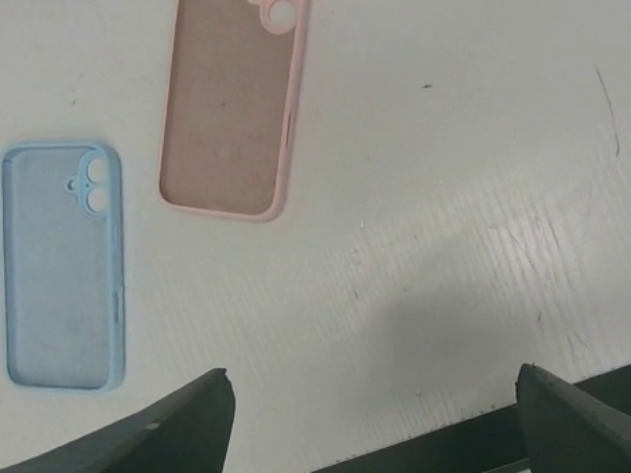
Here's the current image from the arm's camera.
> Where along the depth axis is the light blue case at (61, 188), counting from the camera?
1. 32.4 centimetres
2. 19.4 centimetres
1
